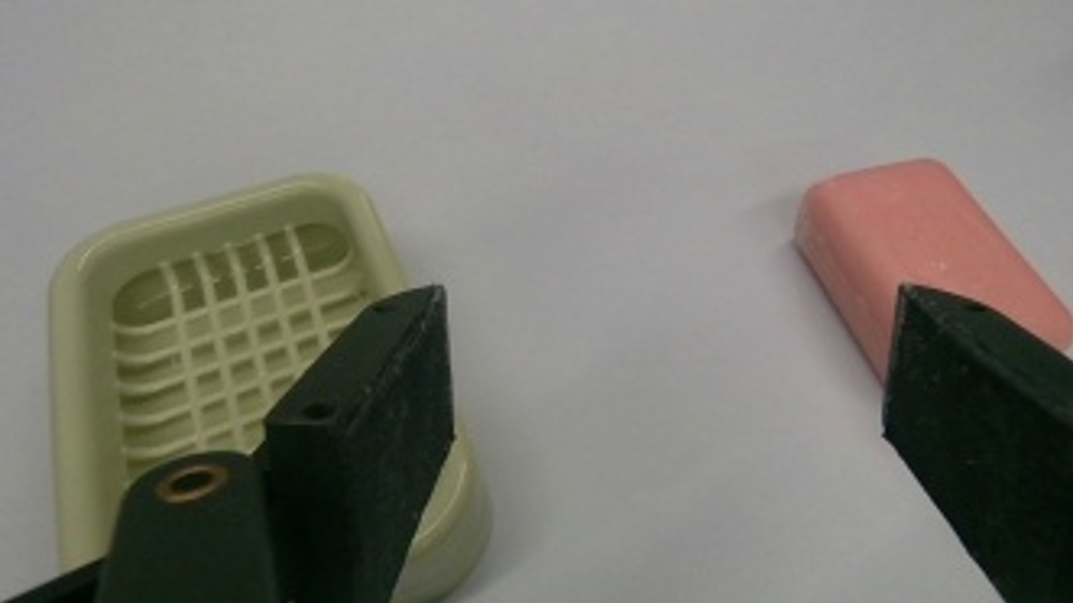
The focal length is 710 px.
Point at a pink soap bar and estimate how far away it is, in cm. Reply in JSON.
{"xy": [896, 225], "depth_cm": 21.5}
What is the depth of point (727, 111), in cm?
28.6
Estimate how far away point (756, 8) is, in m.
0.331
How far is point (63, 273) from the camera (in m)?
0.184
